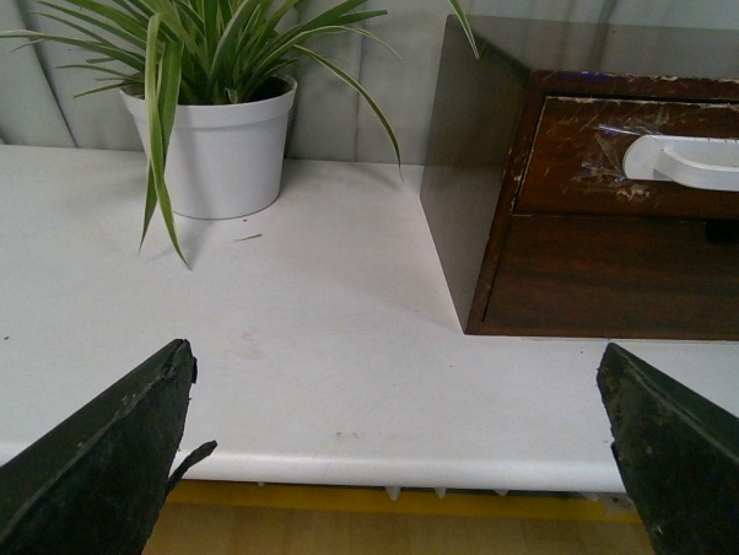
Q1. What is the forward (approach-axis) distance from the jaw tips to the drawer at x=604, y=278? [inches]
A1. 9.4 inches.

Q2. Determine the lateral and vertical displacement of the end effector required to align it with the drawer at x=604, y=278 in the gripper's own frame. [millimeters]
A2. Right: 188 millimeters, then down: 127 millimeters.

